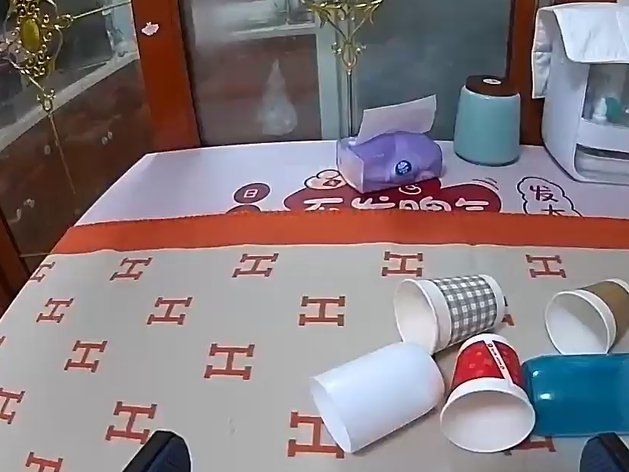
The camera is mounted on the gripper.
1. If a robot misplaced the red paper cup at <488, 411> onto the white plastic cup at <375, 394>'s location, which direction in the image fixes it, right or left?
Right.
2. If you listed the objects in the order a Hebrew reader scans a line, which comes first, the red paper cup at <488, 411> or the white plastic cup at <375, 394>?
The red paper cup.
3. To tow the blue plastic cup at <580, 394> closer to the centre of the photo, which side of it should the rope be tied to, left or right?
Left.
